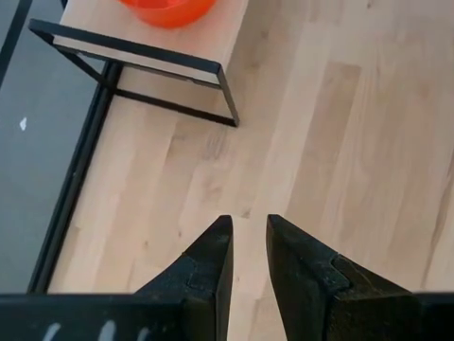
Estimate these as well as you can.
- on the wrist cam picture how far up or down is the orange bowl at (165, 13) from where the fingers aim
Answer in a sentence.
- The orange bowl at (165, 13) is 0.099 metres up.
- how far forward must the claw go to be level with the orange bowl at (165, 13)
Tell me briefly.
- Approx. 0.222 metres.
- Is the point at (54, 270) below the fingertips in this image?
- Yes.
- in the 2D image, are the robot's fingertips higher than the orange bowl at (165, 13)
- No.
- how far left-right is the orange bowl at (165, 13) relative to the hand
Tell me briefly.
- 0.068 metres left or so.
